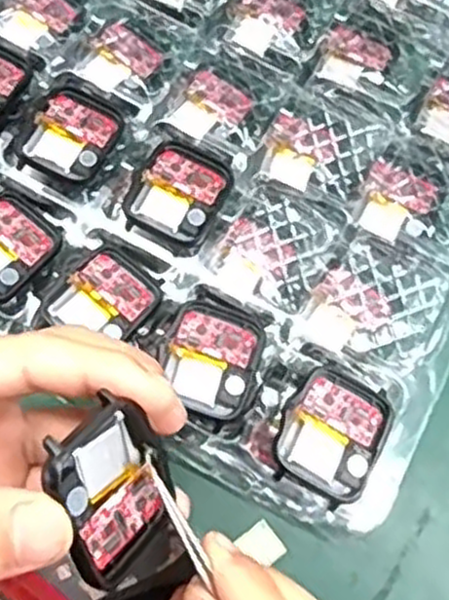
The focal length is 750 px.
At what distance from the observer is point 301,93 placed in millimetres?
337

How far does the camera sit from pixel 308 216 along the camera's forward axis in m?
0.32

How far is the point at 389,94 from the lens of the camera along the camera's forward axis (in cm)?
33.9

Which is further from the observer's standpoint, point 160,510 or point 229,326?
point 229,326

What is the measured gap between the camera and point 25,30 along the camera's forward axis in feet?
1.11

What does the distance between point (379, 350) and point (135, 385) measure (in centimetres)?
12.9

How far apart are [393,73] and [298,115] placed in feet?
0.17

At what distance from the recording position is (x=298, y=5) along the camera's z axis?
0.35 metres

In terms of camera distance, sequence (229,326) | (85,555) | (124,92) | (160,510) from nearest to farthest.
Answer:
1. (85,555)
2. (160,510)
3. (229,326)
4. (124,92)

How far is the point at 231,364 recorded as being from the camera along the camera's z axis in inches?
11.84

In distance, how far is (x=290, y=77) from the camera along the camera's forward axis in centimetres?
34.1

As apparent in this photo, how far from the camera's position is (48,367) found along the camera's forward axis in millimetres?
223

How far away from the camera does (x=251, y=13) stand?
0.35 meters

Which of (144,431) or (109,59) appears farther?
(109,59)

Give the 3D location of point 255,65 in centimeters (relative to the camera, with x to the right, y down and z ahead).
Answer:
(1.5, -11.1, 34.4)

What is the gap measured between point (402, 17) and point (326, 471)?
21.3cm

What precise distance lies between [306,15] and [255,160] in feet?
0.27

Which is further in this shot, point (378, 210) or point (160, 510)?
point (378, 210)

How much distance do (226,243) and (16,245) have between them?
0.09 metres

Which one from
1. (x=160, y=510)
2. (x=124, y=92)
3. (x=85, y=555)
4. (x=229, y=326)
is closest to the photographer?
(x=85, y=555)

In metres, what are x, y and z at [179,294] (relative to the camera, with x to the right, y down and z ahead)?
(-0.019, -0.003, 0.310)

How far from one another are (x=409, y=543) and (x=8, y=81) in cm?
25.9

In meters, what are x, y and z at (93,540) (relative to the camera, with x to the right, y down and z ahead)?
(-0.036, 0.065, 0.212)
